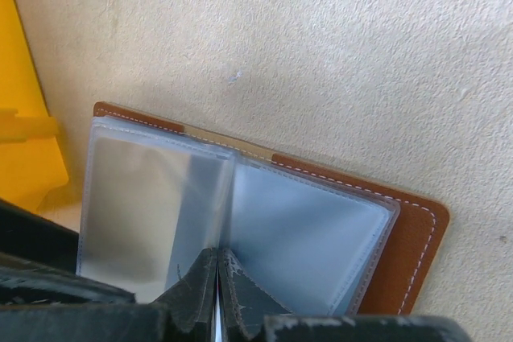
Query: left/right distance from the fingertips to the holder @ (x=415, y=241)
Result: From here, 6.2 centimeters to the right.
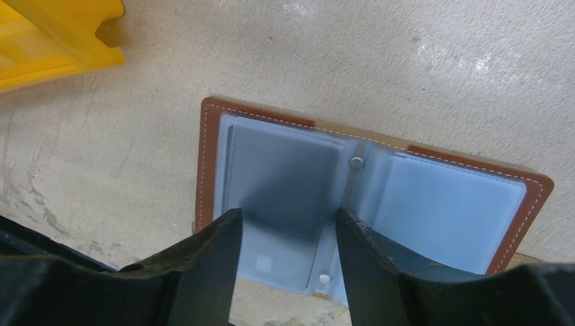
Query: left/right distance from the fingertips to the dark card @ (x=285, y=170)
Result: From here, 0.2 centimeters to the left.
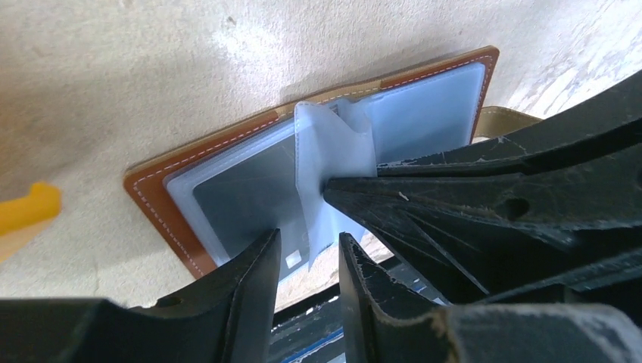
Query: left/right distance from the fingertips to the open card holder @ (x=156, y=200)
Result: From here, 5.2 centimeters to the left.
